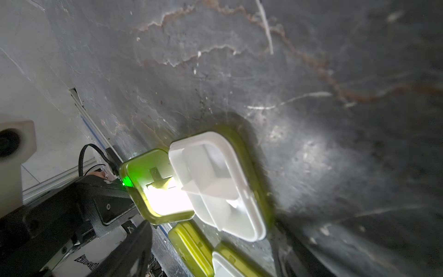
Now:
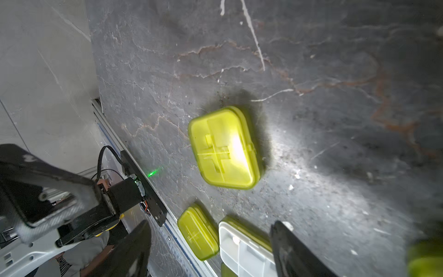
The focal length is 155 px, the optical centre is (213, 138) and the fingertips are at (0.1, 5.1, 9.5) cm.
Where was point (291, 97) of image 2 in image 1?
[326, 107]
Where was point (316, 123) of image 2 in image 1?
[378, 163]
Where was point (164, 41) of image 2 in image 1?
[116, 9]
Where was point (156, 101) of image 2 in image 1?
[125, 96]
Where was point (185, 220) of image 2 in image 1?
[173, 237]
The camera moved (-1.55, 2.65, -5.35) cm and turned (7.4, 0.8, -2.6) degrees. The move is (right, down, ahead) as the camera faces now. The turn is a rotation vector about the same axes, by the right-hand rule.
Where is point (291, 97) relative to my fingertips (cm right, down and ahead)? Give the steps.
Same point in image 1: (326, 107)
Lens distortion: small
Corrected for the turn = (326, 107) rotated by (-7.4, -0.8, 2.6) degrees = (322, 133)
Shift in y = 133 - 97 = 36 px
Pixels from centre = 133 - 138 = -5 px
Depth = (focal length * move down - pixels from centre * move ahead) / shift = (155 * 2.65 - (-5) * (-5.35)) / 36 = (410.75 - 26.75) / 36 = 384 / 36 = 10.7 cm
Right of the camera = (x - centre x) * depth / focal length = (291 - 213) * 10.7 / 155 = 5.4 cm
Down from the camera = (y - centre y) * depth / focal length = (97 - 138) * 10.7 / 155 = -2.8 cm
Offset = (right, down, depth) - fingertips = (5.4, -2.8, 10.7) - (0.1, 5.1, 9.5) = (5.3, -7.9, 1.2) cm
Between the fingers? no
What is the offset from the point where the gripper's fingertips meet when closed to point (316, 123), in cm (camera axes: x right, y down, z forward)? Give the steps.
Same point in image 1: (378, 163)
Lens distortion: small
Corrected for the turn = (378, 163) rotated by (-7.4, -0.8, 2.6) degrees = (377, 191)
Shift in y = 191 - 123 = 68 px
Pixels from centre = 191 - 138 = 53 px
Depth = (focal length * move down - pixels from centre * move ahead) / shift = (155 * 2.65 - 53 * (-5.35)) / 68 = (410.75 - (-283.55)) / 68 = 694.3 / 68 = 10.2 cm
Right of the camera = (x - centre x) * depth / focal length = (316 - 213) * 10.2 / 155 = 6.8 cm
Down from the camera = (y - centre y) * depth / focal length = (123 - 138) * 10.2 / 155 = -1.0 cm
Offset = (right, down, depth) - fingertips = (6.8, -1.0, 10.2) - (0.1, 5.1, 9.5) = (6.7, -6.1, 0.7) cm
Between the fingers? no
